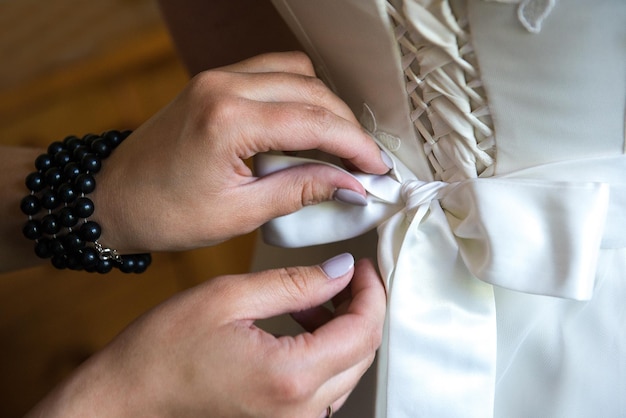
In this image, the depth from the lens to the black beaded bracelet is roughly 18.9 inches.
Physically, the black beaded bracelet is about 2.5 inches in length.
